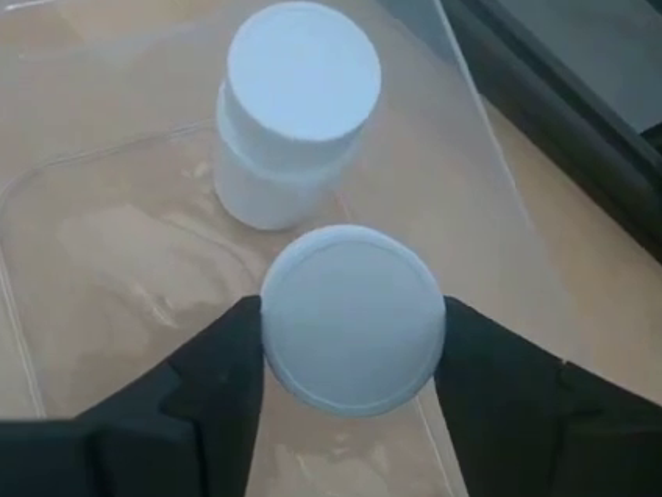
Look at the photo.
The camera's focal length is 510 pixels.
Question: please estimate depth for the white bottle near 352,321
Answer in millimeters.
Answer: around 100 mm

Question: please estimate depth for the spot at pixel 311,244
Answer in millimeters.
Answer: around 101 mm

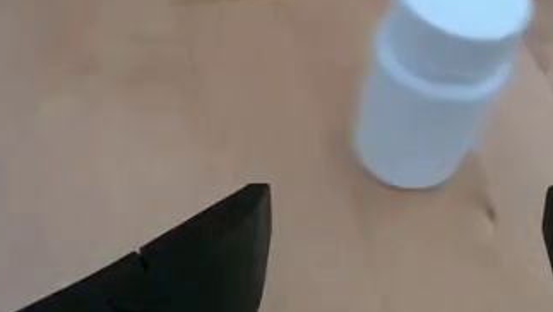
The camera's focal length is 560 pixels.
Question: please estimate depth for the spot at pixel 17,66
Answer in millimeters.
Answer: around 223 mm

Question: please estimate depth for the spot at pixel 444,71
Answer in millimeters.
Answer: around 156 mm

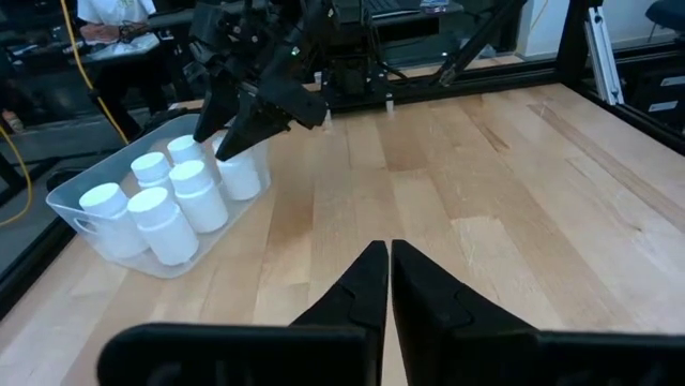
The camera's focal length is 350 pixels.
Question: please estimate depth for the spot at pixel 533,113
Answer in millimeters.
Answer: around 502 mm

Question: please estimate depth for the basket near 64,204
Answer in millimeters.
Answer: around 333 mm

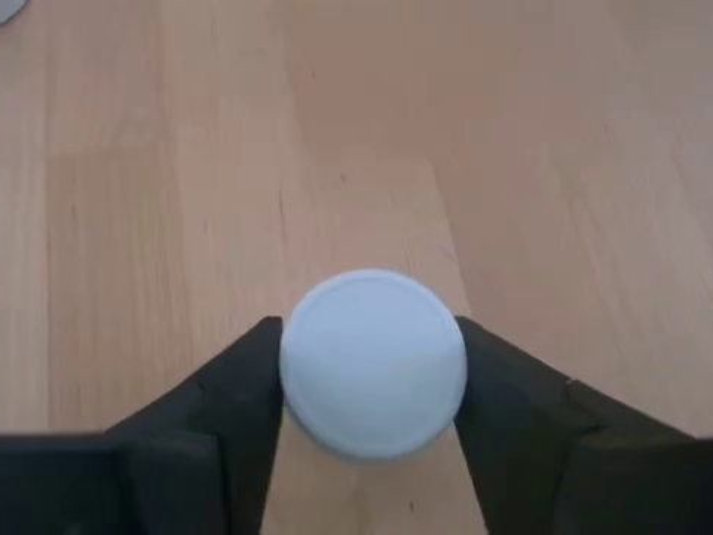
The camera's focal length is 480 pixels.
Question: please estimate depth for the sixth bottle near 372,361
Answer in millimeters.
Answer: around 86 mm

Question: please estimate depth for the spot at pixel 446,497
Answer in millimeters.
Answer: around 149 mm

